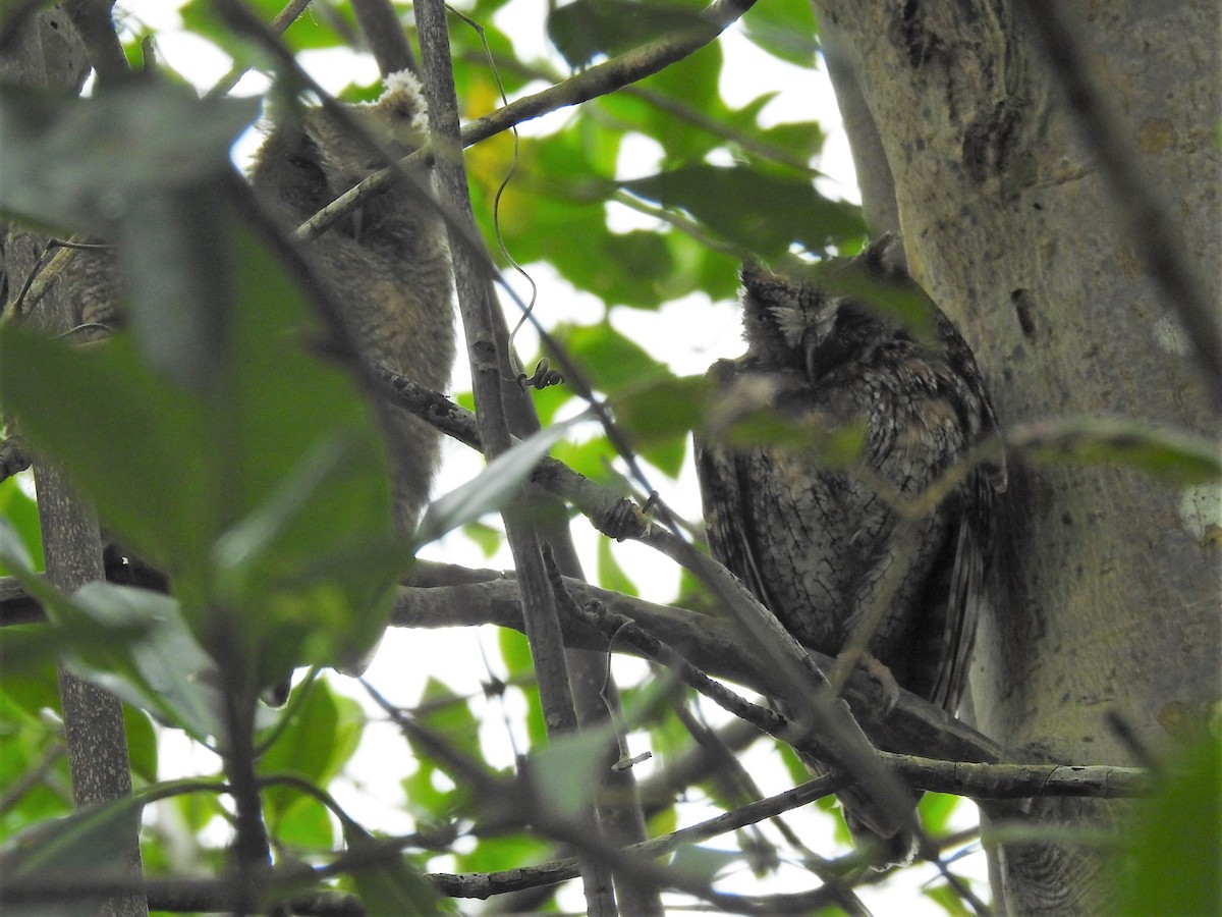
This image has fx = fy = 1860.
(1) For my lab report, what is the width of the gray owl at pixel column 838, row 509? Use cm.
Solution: Around 10.7 centimetres.
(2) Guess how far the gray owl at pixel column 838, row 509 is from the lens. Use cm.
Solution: Around 67.9 centimetres.
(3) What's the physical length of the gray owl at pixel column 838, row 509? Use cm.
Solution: Around 21.5 centimetres.
